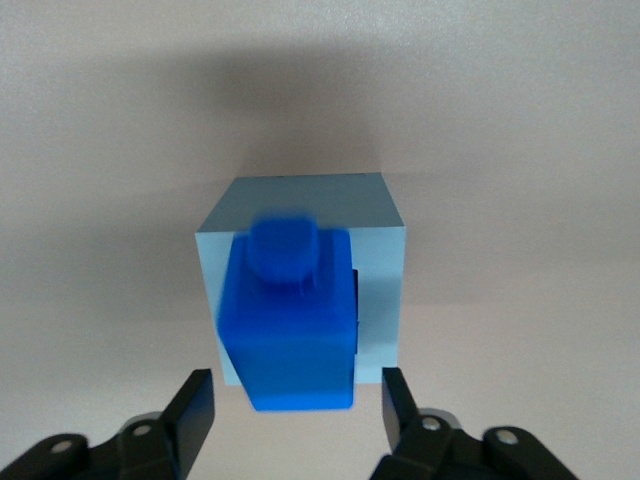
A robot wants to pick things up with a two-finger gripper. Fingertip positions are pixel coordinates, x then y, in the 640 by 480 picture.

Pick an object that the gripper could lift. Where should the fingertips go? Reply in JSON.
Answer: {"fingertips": [[199, 336], [400, 320]]}

